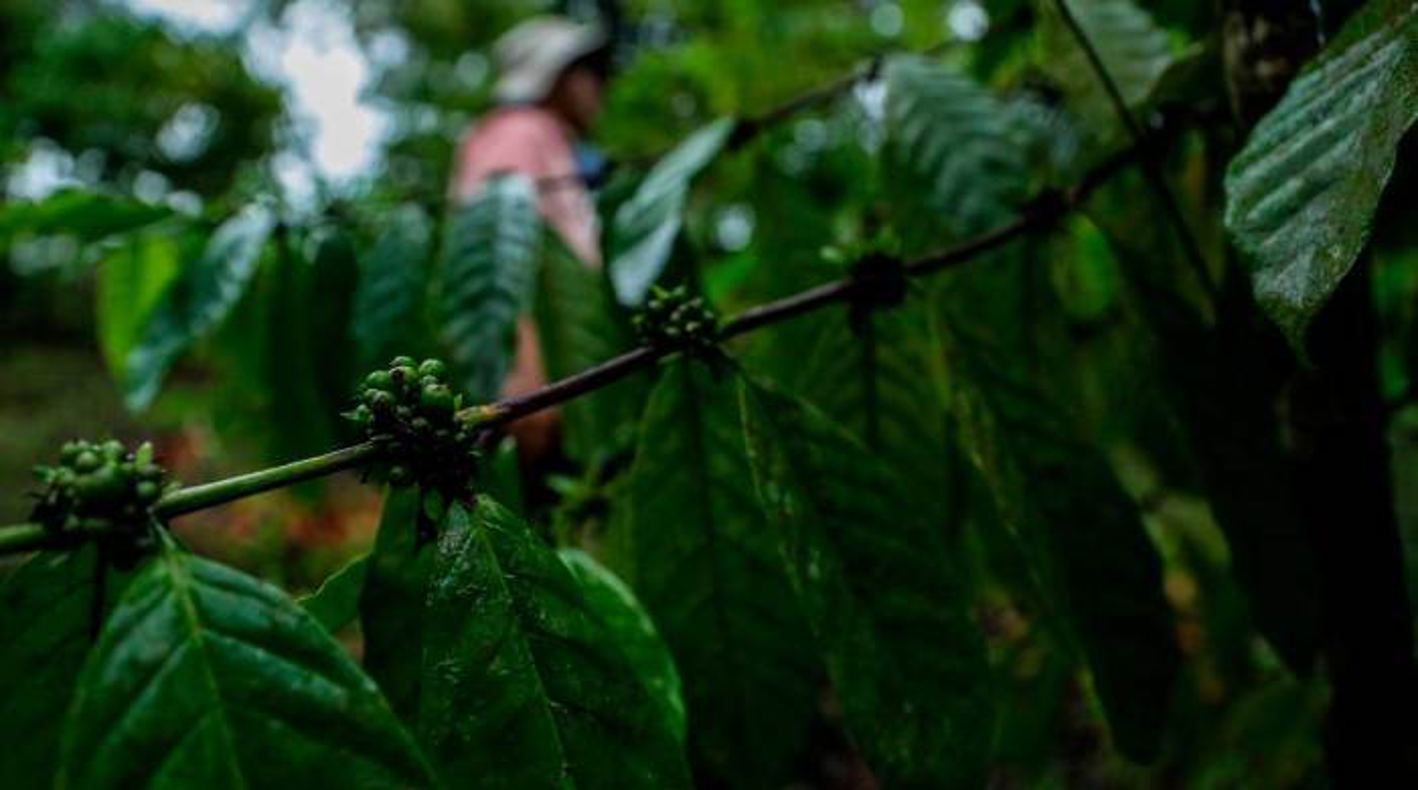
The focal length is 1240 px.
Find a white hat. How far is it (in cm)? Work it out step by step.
Position in the image: (539, 55)
Edge pixels: (493, 88), (590, 25)
Size in the image = √((590 - 493)² + (88 - 25)²) = 116 px
Real size ≈ 26.4 cm
Distance from the camera = focal length × real size / size in the image = 1240 × 26.4 / 116 = 282.2 cm
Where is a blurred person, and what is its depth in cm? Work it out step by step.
Position in the image: (547, 159)
Edge pixels: (527, 462), (547, 17)
Size in the image = √((547 - 527)² + (462 - 17)²) = 445 px
Real size ≈ 92.9 cm
Distance from the camera = focal length × real size / size in the image = 1240 × 92.9 / 445 = 258.9 cm
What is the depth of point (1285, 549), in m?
0.907
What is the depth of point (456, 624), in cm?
71.4
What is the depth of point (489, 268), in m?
1.033
